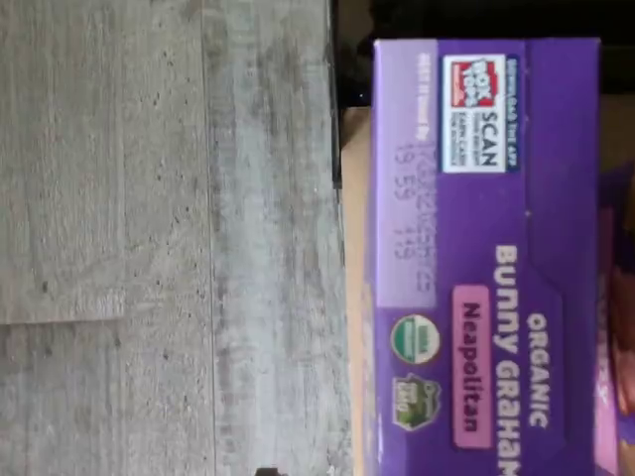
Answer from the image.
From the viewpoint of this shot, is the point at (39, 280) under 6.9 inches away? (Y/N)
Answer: N
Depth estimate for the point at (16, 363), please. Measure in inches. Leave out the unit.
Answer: 15.5
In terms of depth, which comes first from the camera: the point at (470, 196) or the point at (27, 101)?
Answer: point at (470, 196)
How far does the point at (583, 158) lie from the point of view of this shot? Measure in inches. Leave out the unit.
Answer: 4.9
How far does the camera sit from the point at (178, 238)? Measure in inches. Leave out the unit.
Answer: 15.8
